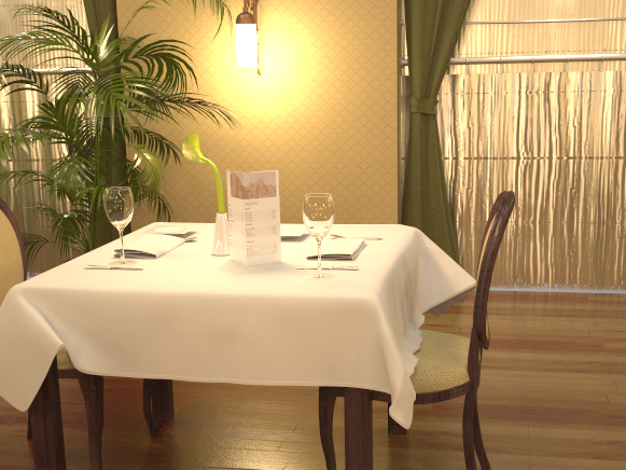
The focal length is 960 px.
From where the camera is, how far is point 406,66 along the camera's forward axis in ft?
18.5

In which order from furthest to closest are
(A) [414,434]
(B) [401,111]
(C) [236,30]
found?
(B) [401,111] > (C) [236,30] > (A) [414,434]

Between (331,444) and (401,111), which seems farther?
(401,111)

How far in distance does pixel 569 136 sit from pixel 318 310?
11.3ft

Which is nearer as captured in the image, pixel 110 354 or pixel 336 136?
pixel 110 354

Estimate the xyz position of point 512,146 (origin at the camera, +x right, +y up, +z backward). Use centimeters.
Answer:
(115, 51, -555)

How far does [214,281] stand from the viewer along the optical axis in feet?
8.58

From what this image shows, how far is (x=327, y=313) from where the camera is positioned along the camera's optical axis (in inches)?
96.0

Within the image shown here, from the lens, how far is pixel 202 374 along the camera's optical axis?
2528 millimetres

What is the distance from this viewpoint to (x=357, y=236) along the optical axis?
10.7ft

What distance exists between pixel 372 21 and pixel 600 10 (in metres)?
1.26

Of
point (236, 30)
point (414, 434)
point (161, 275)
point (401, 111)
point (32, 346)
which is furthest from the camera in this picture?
point (401, 111)

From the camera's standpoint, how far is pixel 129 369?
258 centimetres

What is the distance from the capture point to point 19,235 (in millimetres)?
3405

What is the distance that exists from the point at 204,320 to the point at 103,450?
1.14 metres

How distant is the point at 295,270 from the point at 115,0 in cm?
351

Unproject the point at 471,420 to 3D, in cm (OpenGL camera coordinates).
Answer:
(47, -55, -279)

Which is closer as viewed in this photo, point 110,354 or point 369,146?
point 110,354

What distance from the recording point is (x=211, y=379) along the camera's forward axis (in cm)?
253

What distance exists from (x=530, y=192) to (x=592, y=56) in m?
0.82

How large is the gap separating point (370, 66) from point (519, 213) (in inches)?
48.0

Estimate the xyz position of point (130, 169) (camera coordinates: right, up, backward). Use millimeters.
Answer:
(-1021, 364, -5369)

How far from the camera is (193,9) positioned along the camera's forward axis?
5.59 m
